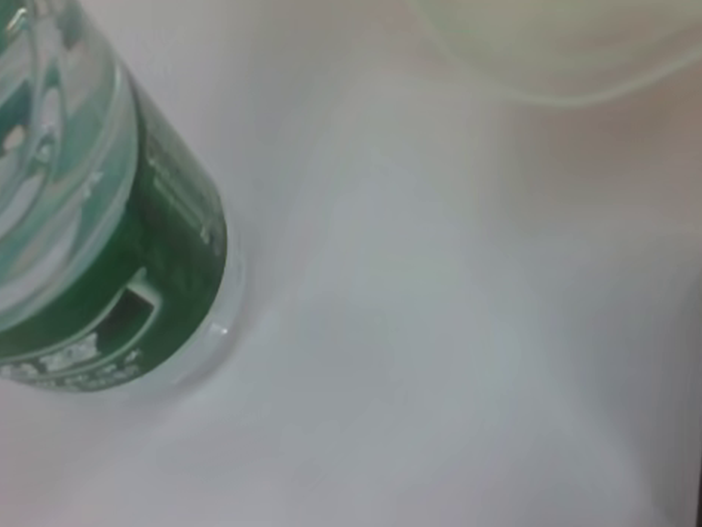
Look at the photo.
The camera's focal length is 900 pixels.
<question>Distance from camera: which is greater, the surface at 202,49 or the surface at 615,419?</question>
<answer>The surface at 202,49</answer>
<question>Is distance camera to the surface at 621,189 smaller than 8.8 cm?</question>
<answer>No</answer>
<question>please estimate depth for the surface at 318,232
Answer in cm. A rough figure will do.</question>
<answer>22 cm</answer>
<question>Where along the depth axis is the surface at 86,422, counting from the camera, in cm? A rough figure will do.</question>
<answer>21 cm</answer>
